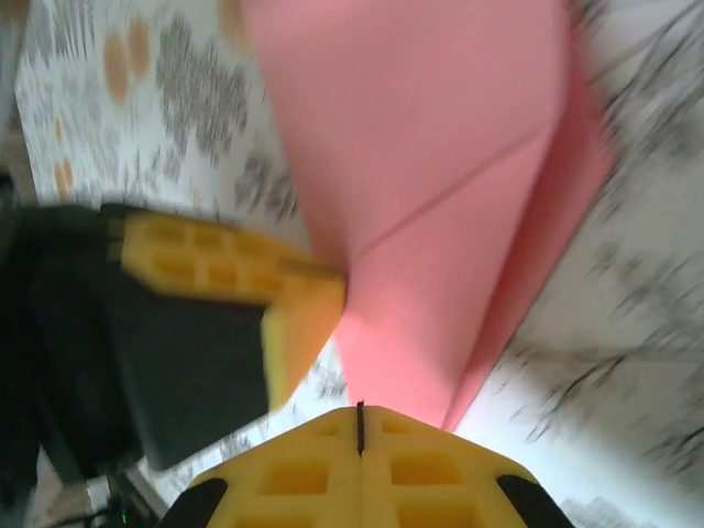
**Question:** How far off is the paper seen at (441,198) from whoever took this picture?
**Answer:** 10.7 cm

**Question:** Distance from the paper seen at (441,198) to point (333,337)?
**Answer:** 6.5 cm

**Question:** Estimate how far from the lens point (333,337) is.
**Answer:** 14.8 cm

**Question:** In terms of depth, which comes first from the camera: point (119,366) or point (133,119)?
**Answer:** Point (119,366)

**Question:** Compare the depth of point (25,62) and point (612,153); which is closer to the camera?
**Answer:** Point (612,153)

